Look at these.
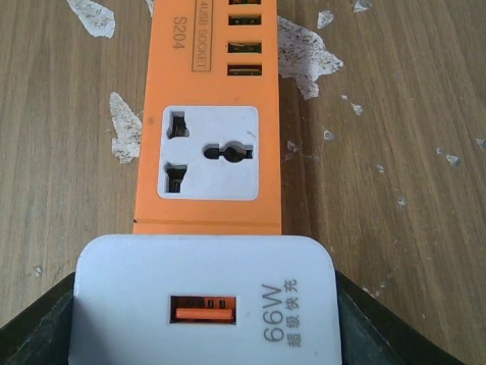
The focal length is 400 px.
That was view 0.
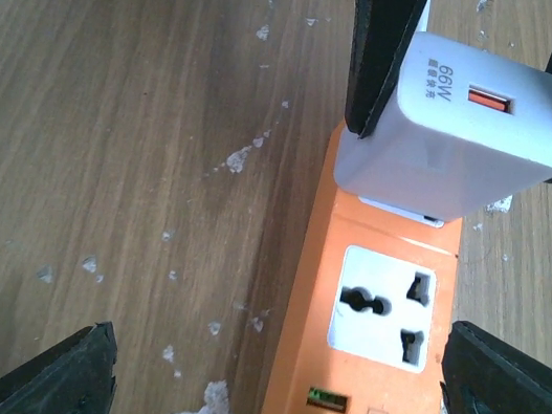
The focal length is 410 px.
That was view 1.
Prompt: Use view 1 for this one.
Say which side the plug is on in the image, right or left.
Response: right

